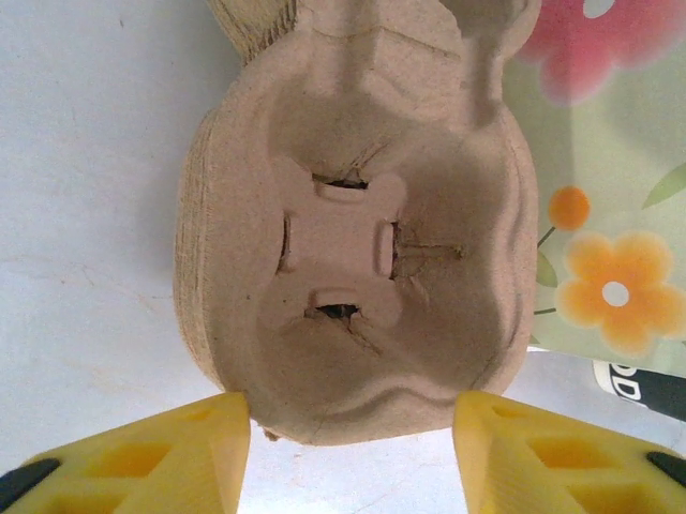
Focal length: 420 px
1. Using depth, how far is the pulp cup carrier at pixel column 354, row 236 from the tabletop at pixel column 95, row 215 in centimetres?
9.2
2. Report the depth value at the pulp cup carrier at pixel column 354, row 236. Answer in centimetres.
15.1
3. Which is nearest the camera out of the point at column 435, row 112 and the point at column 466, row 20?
point at column 435, row 112
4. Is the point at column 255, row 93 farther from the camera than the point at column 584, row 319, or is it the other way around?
point at column 584, row 319
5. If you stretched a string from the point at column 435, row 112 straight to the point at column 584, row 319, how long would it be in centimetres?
9.8
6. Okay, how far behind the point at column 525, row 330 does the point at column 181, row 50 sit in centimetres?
2.8
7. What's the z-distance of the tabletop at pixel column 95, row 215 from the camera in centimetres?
14.8
